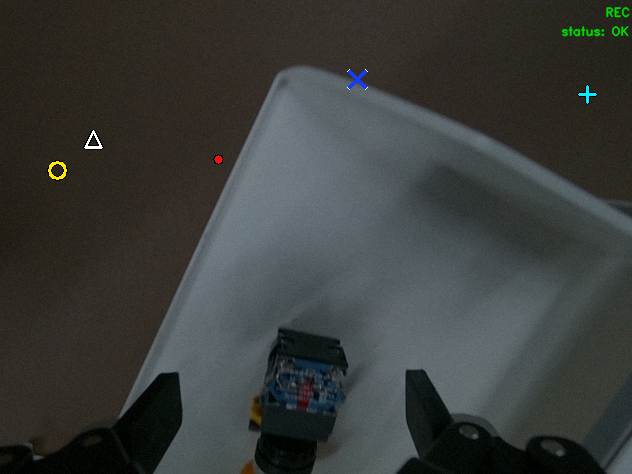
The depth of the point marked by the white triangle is 0.366 metres.
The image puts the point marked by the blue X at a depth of 0.372 metres.
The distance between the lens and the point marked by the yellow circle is 0.369 metres.
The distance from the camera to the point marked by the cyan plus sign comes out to 0.391 metres.
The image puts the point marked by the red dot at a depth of 0.378 metres.
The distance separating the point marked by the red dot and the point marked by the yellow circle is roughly 0.156 metres.
